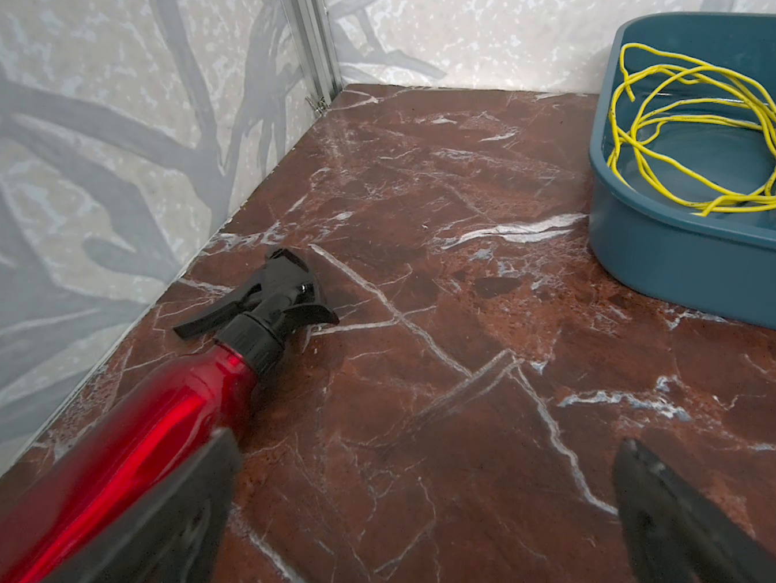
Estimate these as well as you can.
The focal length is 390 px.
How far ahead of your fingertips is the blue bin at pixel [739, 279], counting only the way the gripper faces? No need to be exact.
84 mm.
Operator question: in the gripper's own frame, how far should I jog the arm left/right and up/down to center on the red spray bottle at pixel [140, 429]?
109 mm to the left, 42 mm down.
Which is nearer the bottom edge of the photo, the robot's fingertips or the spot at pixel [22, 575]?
The spot at pixel [22, 575].
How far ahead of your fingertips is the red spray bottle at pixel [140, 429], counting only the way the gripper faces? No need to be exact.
45 mm.
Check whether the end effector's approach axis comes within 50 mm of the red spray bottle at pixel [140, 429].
No.
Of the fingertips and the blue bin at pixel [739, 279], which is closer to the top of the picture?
The blue bin at pixel [739, 279].
